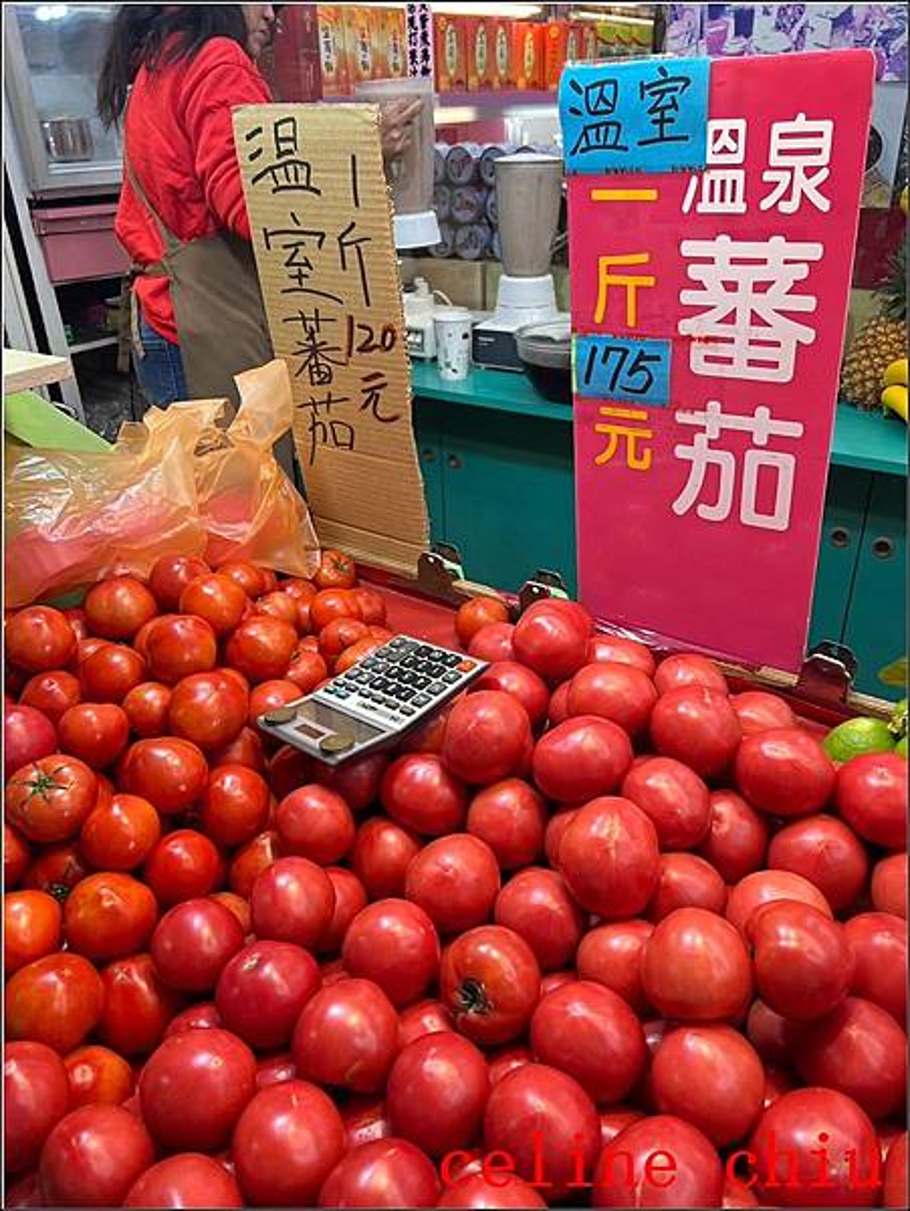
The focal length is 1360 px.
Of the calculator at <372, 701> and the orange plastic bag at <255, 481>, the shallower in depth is the calculator.
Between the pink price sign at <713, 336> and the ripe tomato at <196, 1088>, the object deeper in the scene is the pink price sign.
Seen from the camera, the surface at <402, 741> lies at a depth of 102.4 cm.
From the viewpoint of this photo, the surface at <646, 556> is 117.8 cm away.
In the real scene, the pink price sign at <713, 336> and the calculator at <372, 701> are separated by 39.1 cm, point to point.
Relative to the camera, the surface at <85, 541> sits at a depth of 118.3 cm.
